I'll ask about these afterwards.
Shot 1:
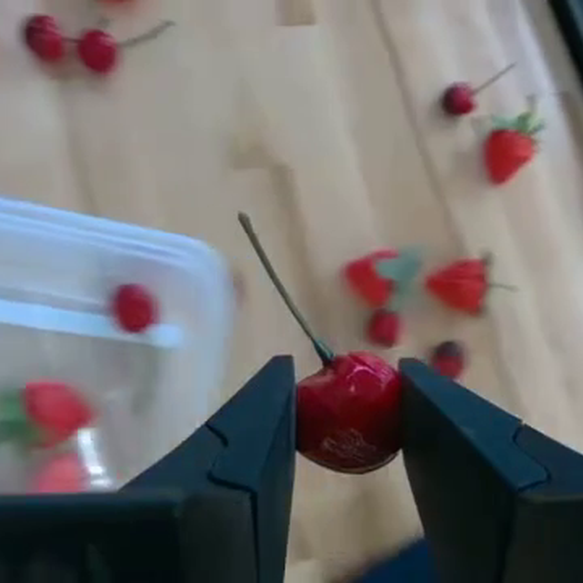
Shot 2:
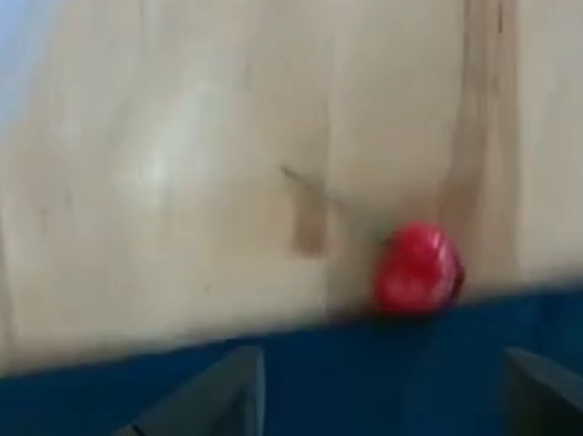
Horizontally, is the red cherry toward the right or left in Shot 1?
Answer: Left
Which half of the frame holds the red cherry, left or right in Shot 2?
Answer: Right
